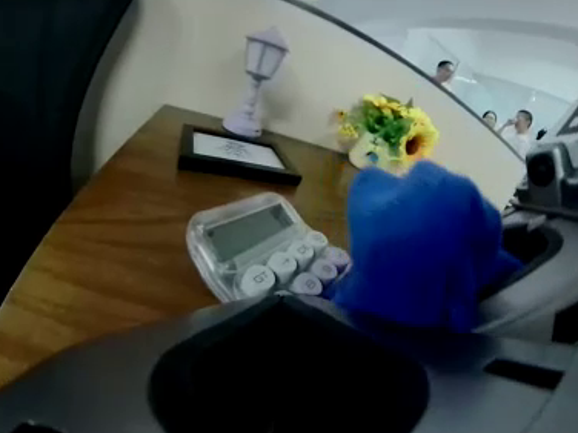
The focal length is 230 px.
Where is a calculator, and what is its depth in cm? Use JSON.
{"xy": [251, 247], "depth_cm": 14.9}
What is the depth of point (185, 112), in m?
0.415
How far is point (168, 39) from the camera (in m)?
0.366
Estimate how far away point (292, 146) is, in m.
0.466
